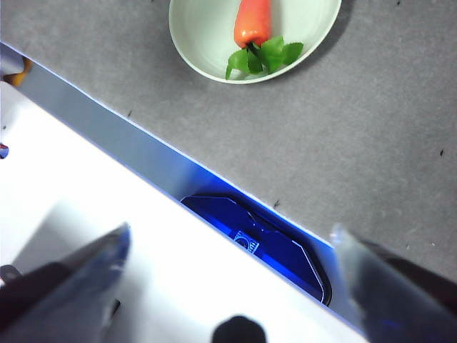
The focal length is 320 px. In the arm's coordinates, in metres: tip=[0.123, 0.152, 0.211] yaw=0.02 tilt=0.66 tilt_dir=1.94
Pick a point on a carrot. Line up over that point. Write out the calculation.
Carrot: pixel (253, 24)
Going straight down, the gripper lands at: (306, 247)
Gap right in the picture ~ -0.021 m
Gap up in the picture ~ 0.225 m
Picture right, in the arm's axes = (cos(yaw), sin(yaw)) = (cos(0.02), sin(0.02)) = (1.000, 0.020)
Picture up, in the arm's axes = (-sin(yaw), cos(yaw)) = (-0.020, 1.000)
Move = gap right * picture right + gap up * picture up = -0.021 * (1.000, 0.020) + 0.225 * (-0.020, 1.000) = (-0.026, 0.225) m
New position = tip + move = (0.123, 0.152) + (-0.026, 0.225) = (0.097, 0.377) m
Distance to move = sqrt((-0.026)**2 + 0.225**2) = 0.226 m
Lined up already (within 0.02 m)? 0.226 >= 0.02, so no
